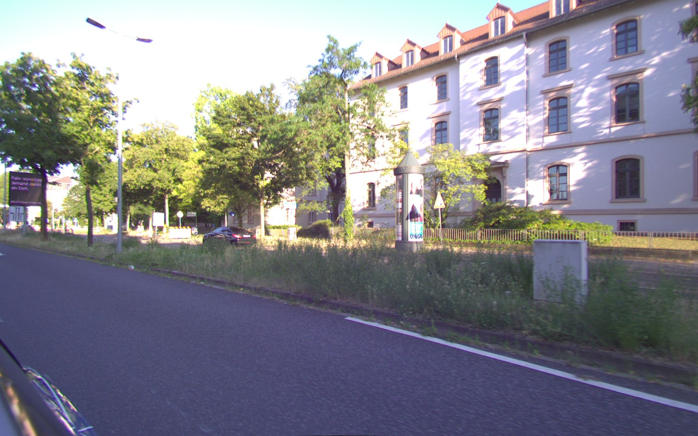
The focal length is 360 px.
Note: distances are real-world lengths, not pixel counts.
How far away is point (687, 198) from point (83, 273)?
26.5 metres

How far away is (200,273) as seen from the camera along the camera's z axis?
358 inches

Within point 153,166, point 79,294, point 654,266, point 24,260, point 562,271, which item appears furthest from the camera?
point 153,166

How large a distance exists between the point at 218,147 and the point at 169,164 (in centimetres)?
2253

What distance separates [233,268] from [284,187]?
19.1 metres

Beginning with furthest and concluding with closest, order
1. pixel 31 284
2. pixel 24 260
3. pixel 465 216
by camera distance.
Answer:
pixel 465 216
pixel 24 260
pixel 31 284

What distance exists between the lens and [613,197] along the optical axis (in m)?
20.6

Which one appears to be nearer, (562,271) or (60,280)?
(562,271)

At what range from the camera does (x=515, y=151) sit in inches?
930

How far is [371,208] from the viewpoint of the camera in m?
32.3

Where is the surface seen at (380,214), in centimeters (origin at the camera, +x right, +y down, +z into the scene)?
(318, -21, 3160)

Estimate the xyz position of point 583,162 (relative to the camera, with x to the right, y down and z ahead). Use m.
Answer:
(14.28, -3.12, 21.56)

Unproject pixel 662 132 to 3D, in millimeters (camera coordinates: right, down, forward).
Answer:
(16805, -4355, 19140)

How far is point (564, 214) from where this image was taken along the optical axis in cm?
2210

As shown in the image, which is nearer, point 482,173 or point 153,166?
point 482,173

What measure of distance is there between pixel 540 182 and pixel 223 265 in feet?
68.7

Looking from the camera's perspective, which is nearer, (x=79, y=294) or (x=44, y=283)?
(x=79, y=294)

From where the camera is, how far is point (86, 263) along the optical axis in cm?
1328

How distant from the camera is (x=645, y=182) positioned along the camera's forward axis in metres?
24.2

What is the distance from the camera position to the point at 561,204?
73.2 feet

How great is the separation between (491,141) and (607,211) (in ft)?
26.0

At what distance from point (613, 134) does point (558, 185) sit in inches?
304

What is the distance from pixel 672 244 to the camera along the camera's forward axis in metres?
15.9
